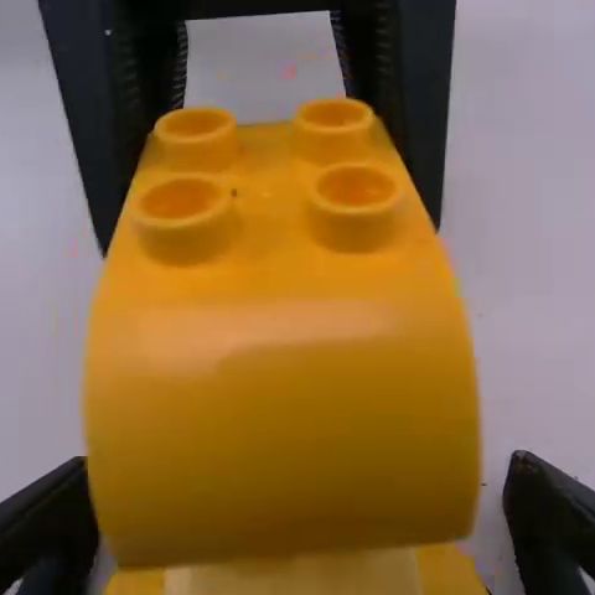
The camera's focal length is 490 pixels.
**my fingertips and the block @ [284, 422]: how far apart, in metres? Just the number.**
0.059

